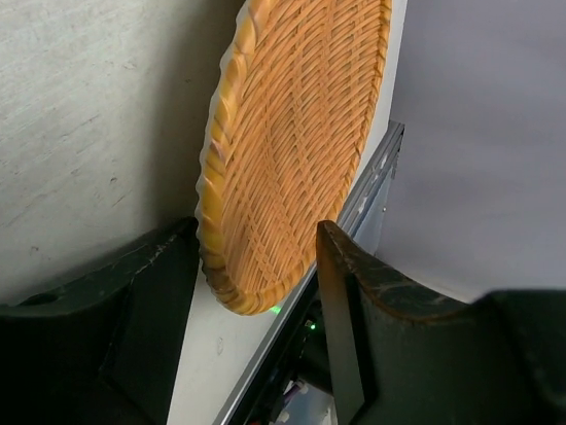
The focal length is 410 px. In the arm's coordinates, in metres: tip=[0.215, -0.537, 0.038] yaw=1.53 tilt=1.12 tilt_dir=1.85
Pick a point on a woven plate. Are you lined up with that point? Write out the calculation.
Woven plate: at (293, 101)
Where the gripper would land if lowered vertically: (237, 221)
Error right in the picture ≈ 0.059 m
Error up in the picture ≈ 0.024 m
Picture right, in the arm's axes = (cos(yaw), sin(yaw)) = (cos(1.53), sin(1.53)) = (0.041, 0.999)
Picture up, in the arm's axes = (-sin(yaw), cos(yaw)) = (-0.999, 0.041)
Move = error right × picture right + error up × picture up = 0.059 × (0.041, 0.999) + 0.024 × (-0.999, 0.041) = (-0.022, 0.060) m
New position = tip + move = (0.215, -0.537) + (-0.022, 0.060) = (0.193, -0.477) m
Distance to move = √((-0.022)² + 0.060²) = 0.064 m
Lined up (within 0.02 m)? 0.064 ≥ 0.02, so no
